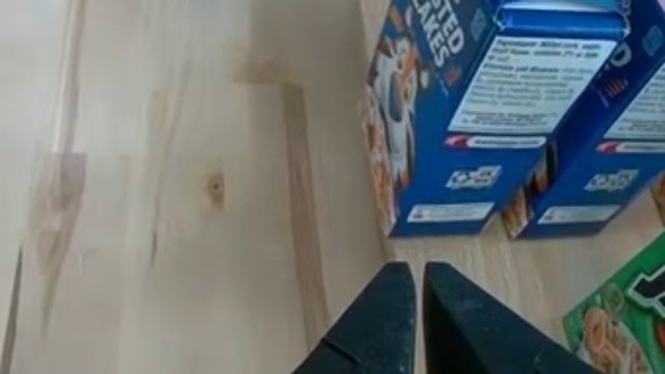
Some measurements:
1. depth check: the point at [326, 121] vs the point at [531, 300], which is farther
The point at [326, 121]
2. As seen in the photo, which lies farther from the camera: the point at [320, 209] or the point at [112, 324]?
The point at [320, 209]
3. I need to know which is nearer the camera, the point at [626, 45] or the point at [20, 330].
The point at [626, 45]
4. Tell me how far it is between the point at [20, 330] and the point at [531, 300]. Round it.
0.21m
